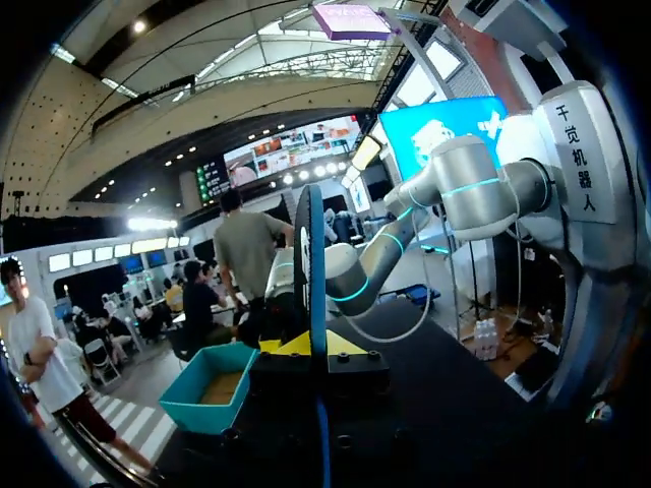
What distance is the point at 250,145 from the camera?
20.087ft

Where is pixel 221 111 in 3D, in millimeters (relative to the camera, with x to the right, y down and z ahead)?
(-2995, -4033, 4829)

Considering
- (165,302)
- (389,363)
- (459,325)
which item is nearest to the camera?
(389,363)

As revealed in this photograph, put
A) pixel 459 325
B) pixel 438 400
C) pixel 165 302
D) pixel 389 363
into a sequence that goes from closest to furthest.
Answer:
pixel 438 400
pixel 389 363
pixel 459 325
pixel 165 302

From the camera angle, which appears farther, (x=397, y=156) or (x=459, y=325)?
(x=459, y=325)

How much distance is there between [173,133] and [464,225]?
708.7 centimetres

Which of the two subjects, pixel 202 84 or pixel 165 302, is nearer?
pixel 165 302

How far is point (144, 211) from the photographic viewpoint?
517.7cm

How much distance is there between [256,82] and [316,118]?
7.505 ft

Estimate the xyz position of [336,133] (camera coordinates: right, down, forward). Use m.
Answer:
(0.396, -3.644, 6.103)

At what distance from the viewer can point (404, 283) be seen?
293.3cm

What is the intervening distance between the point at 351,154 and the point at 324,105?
1780 mm

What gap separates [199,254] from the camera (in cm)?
632.4

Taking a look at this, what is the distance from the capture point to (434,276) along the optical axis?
2.842m

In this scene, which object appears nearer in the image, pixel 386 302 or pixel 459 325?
pixel 386 302

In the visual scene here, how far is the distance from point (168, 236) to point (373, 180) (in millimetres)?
6942

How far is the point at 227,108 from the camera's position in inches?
190.92

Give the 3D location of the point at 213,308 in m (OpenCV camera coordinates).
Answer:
(-1.181, 0.636, 2.025)

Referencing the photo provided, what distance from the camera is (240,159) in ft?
20.328

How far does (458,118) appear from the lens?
1014mm

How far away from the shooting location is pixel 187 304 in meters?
1.744

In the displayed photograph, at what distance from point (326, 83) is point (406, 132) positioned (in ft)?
18.705

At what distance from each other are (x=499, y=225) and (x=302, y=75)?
7045mm
